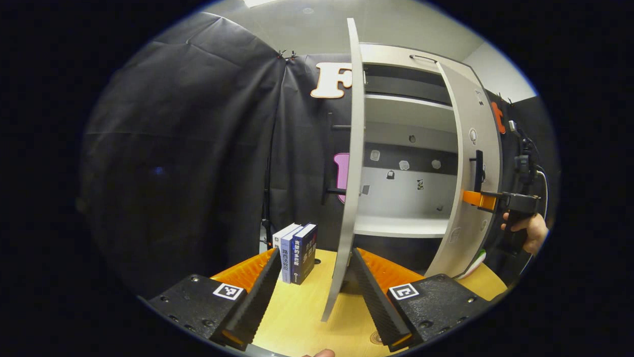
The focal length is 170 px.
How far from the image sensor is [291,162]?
0.77m

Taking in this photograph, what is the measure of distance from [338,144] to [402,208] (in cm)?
43.9

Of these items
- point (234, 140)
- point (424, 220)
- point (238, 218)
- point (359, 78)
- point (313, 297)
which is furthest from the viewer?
point (238, 218)

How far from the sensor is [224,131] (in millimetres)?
517

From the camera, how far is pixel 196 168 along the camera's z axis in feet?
1.46

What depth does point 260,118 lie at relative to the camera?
67.6cm

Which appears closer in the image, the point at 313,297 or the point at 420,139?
the point at 313,297

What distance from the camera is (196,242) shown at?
0.45 meters

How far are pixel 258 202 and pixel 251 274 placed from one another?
0.66 metres

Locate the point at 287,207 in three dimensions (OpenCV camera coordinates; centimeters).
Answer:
(-14.8, 16.4, 77.9)

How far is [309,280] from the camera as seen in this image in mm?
549

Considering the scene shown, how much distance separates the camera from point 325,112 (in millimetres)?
727

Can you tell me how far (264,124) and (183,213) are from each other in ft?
1.82

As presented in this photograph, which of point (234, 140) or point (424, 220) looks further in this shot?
point (234, 140)

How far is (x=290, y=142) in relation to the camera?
75.5cm

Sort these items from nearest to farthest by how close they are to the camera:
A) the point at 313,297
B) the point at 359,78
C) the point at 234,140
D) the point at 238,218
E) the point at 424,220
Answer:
1. the point at 359,78
2. the point at 313,297
3. the point at 424,220
4. the point at 234,140
5. the point at 238,218

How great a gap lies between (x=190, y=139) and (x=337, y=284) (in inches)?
23.55

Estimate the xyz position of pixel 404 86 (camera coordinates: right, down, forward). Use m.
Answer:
(0.378, -0.450, 0.517)

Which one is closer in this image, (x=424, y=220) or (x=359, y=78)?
(x=359, y=78)

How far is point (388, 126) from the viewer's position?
64.5 cm

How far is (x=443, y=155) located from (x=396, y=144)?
0.25 meters

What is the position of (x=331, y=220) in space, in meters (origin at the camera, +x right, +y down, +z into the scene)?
(0.071, 0.229, 0.755)

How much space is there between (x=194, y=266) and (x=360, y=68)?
85.3 cm
